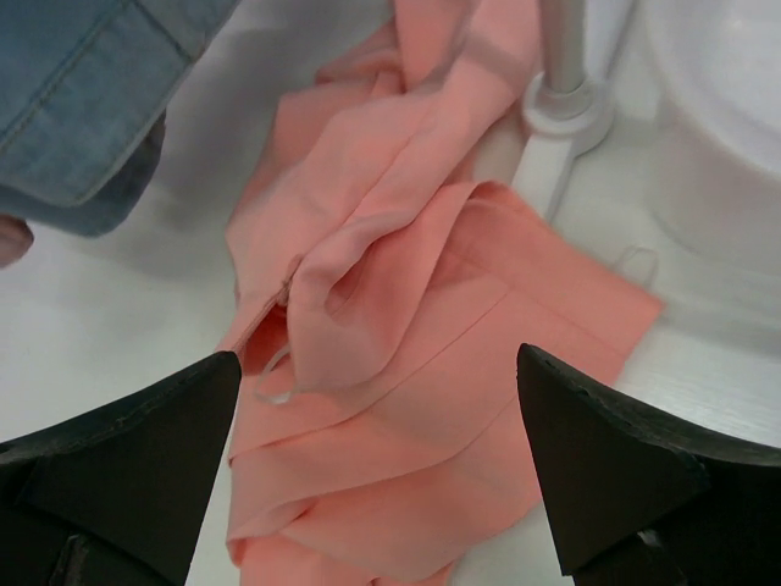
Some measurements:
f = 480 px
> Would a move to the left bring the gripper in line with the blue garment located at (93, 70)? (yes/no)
yes
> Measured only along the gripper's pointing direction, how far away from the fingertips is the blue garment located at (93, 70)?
The blue garment located at (93, 70) is 14.0 cm ahead.
